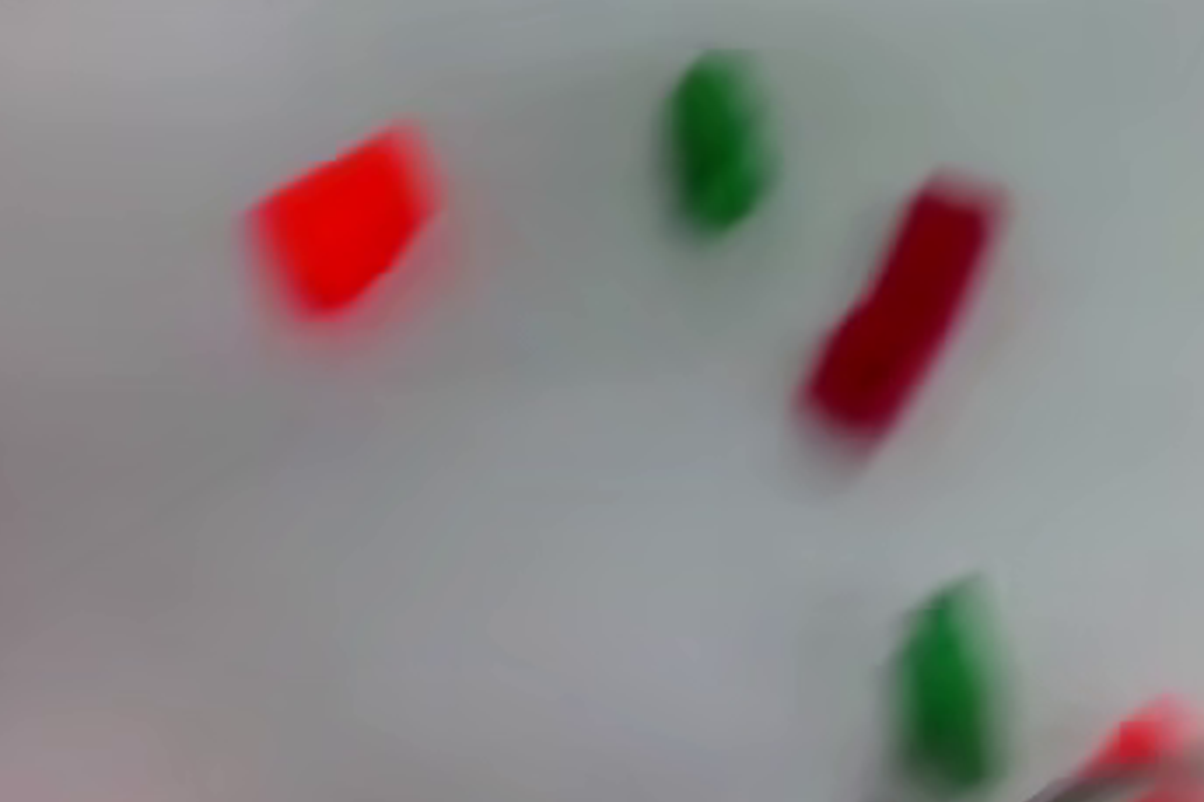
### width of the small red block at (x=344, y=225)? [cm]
2.3

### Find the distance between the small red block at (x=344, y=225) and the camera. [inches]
15.4

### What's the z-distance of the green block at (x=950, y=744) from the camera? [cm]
31.3

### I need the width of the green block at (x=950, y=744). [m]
0.015

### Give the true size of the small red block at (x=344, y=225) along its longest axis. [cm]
3.5

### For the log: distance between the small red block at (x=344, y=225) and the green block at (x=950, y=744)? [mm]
149

